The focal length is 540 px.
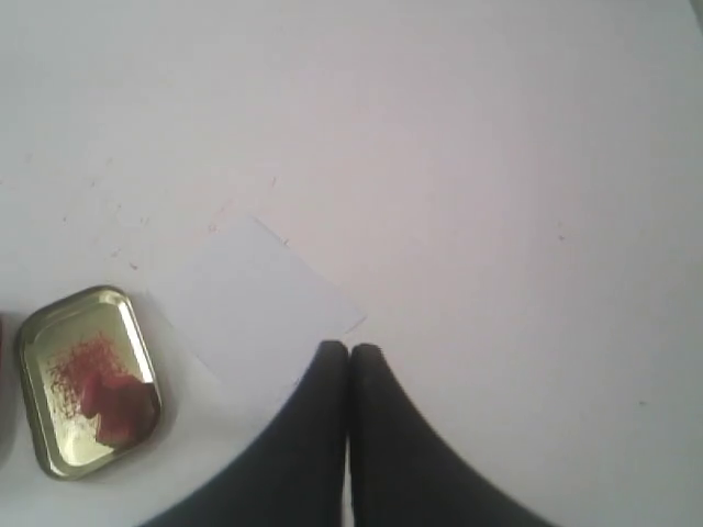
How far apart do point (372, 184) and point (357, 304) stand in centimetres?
11.4

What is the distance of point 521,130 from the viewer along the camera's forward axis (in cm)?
48.7

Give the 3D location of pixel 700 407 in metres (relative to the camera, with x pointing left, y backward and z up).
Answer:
(-0.225, -0.351, -0.109)

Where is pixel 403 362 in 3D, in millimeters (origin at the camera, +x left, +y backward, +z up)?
(-38, -382, -87)

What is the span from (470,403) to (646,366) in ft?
0.397

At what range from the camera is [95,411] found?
1.257ft

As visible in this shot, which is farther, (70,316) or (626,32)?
(626,32)

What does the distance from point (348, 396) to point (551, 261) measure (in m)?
0.359

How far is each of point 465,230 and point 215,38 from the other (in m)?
0.353

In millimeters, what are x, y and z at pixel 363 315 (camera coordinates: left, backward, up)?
(-10, -403, -57)

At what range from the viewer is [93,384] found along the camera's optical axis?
0.393 meters

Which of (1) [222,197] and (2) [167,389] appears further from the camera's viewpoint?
(1) [222,197]

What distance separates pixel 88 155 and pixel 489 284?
1.254 ft

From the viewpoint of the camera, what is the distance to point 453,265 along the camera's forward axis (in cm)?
41.9

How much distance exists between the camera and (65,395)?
391 mm

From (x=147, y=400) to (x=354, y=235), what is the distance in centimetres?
19.5

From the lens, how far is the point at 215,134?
51.4 cm

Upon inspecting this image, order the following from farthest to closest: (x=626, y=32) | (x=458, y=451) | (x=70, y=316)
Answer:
(x=626, y=32)
(x=70, y=316)
(x=458, y=451)

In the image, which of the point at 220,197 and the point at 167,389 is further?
the point at 220,197

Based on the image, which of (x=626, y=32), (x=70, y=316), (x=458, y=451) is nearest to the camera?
(x=458, y=451)

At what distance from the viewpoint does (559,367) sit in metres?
0.371

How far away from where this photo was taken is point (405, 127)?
500mm

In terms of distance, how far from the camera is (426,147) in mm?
485
